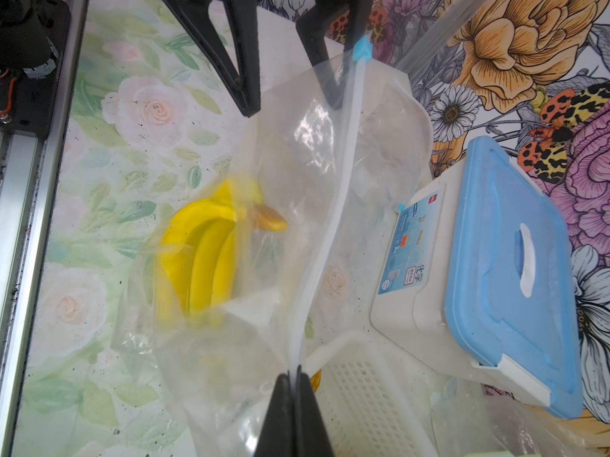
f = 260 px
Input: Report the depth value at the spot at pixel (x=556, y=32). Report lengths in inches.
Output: 20.3 in
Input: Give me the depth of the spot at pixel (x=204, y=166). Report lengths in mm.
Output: 381 mm
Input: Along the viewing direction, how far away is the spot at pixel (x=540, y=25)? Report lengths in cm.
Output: 53.5 cm
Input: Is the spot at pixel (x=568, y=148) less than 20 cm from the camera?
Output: no
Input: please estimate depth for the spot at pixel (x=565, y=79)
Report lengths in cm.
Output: 50.5 cm
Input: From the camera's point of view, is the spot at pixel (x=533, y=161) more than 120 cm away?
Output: no
